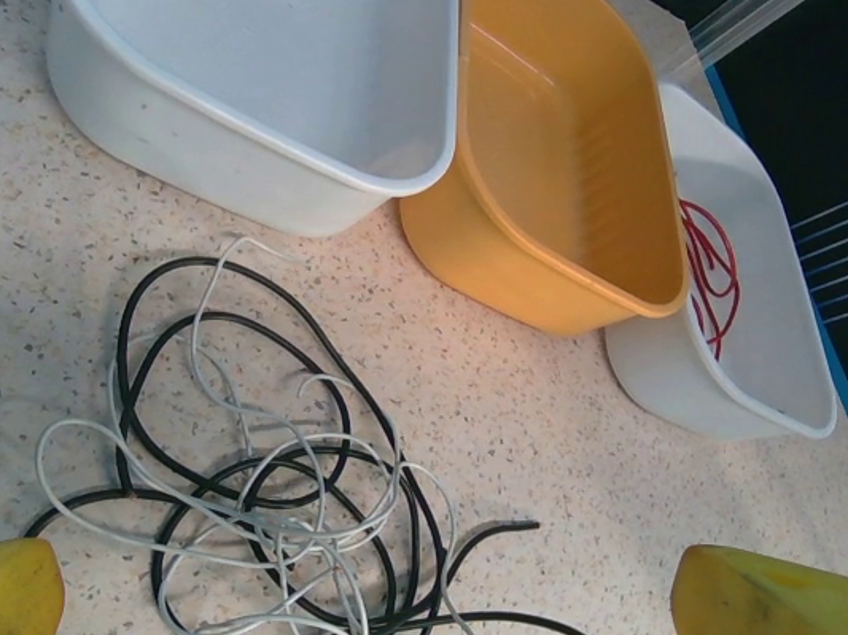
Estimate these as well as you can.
left or right to line up w/ the orange bin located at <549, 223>? Answer in JSON. Answer: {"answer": "right"}
Is the white tub located at <287, 96> beyond where the jaws end up after a 200 millimetres advance along their pointing direction? Answer in JSON. Answer: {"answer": true}
Alignment to the white tub located at <287, 96>, two components please: lateral and vertical. Measure in millimeters. Roughly is fine. Answer in JSON. Count left and down as positive. Answer: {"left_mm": 40, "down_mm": -46}
